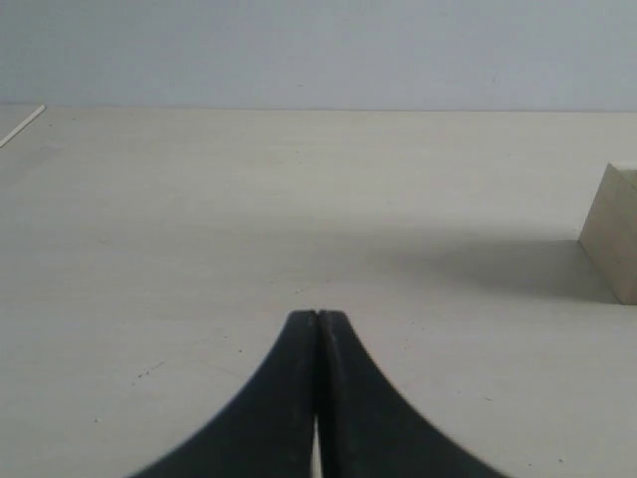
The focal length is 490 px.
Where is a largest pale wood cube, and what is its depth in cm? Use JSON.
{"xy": [609, 233], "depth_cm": 38.4}
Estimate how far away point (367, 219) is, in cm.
45.4
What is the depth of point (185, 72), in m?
0.640
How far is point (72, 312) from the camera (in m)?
0.356
